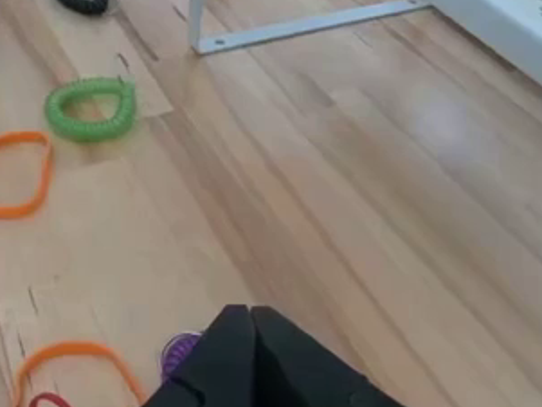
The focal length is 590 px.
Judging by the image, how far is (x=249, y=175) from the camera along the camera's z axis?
1.050ft

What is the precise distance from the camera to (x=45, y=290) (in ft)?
0.818

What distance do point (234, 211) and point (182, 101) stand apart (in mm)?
94

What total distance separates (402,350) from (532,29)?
14.0cm

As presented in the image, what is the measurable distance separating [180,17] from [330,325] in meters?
0.265

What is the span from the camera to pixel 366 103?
0.382 m

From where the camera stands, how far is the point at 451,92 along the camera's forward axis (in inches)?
15.97

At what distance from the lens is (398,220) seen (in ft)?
1.033

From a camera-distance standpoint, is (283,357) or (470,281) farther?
(470,281)

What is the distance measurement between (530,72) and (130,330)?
0.175 meters

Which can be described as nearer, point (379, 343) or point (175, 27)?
point (379, 343)

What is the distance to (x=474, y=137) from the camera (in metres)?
0.375

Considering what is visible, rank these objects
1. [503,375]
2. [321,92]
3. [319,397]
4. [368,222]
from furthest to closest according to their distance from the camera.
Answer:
[321,92] → [368,222] → [503,375] → [319,397]

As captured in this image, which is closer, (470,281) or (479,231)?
(470,281)

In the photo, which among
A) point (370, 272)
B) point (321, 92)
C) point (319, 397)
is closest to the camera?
point (319, 397)

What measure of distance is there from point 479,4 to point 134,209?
178mm

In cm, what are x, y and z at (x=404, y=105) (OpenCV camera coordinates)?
(8.3, -6.2, 38.7)

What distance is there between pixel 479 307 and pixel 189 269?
0.137m

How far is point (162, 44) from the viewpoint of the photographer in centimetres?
39.6

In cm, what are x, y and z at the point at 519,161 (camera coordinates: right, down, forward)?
(14.5, -2.4, 36.5)

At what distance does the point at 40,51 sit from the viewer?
371mm

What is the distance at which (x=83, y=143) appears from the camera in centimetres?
31.8

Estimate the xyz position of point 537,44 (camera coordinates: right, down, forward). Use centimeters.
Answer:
(7.6, -4.6, 18.0)
